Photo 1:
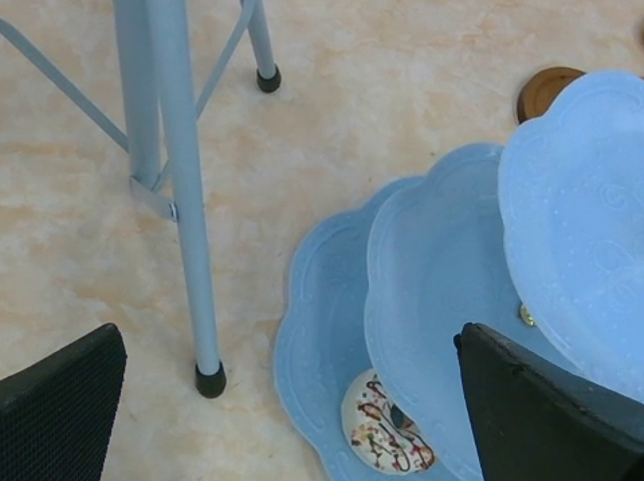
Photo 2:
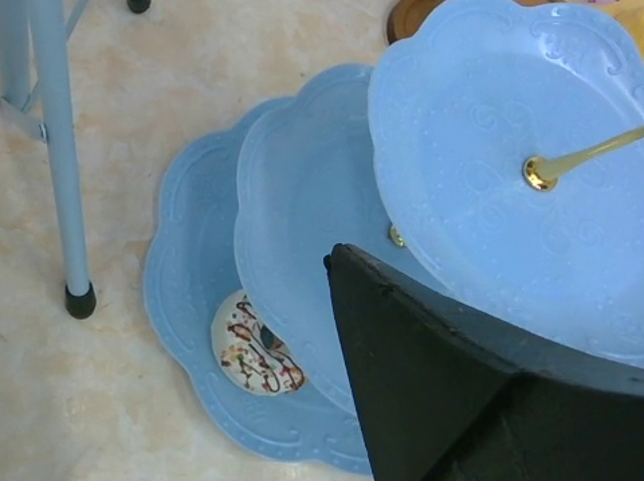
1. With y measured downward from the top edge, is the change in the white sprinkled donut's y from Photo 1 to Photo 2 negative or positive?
Negative.
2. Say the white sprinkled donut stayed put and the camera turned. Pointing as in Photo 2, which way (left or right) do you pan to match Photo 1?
Left.
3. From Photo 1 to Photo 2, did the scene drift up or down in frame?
Up.
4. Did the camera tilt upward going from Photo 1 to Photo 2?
No.
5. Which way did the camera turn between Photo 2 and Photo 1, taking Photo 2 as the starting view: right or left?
Left.
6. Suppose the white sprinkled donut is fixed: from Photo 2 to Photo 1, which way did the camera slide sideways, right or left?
Left.
